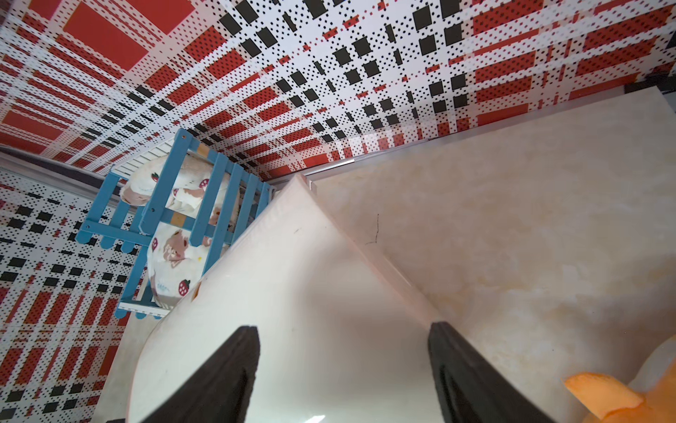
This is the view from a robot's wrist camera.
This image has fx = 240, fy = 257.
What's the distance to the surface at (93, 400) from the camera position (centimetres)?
62.8 cm.
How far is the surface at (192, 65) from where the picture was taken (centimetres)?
36.3 cm.
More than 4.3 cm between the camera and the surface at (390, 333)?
Yes.
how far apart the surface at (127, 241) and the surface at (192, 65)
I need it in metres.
0.424 m.
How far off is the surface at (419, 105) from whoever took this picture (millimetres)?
393 mm.
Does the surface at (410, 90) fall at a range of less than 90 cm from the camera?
Yes.
